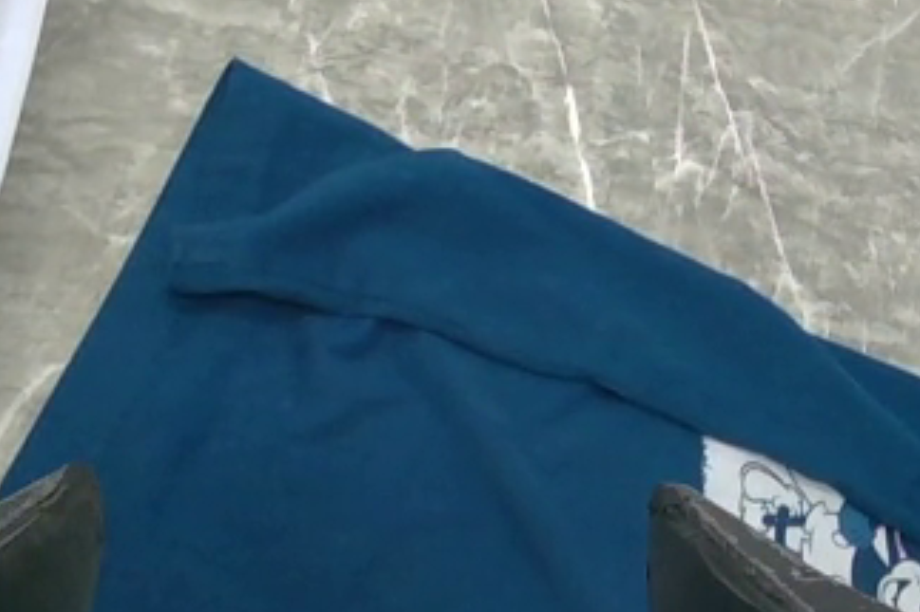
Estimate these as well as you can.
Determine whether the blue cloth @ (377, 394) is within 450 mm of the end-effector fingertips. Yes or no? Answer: Yes.
